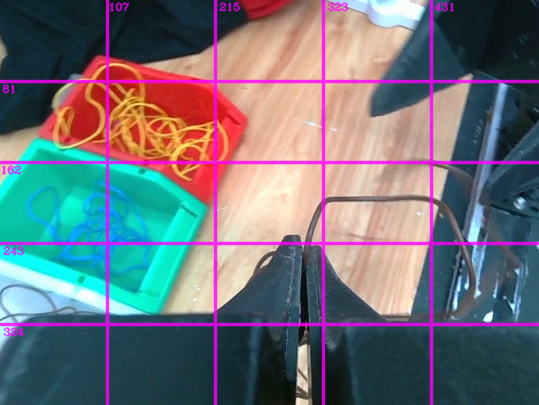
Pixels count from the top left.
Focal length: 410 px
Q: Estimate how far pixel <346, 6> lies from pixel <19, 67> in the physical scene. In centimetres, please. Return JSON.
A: {"estimate_cm": 44.4}
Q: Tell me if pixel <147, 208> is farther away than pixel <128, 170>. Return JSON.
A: {"estimate": true}
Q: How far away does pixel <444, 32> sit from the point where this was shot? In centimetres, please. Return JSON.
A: {"estimate_cm": 18.0}
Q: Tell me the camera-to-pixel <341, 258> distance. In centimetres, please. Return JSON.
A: {"estimate_cm": 43.5}
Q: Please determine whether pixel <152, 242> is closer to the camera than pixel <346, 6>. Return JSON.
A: {"estimate": true}
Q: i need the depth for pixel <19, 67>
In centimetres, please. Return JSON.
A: {"estimate_cm": 50.1}
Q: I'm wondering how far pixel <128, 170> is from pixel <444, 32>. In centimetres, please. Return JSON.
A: {"estimate_cm": 31.7}
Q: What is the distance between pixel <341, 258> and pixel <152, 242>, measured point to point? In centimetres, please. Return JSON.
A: {"estimate_cm": 20.6}
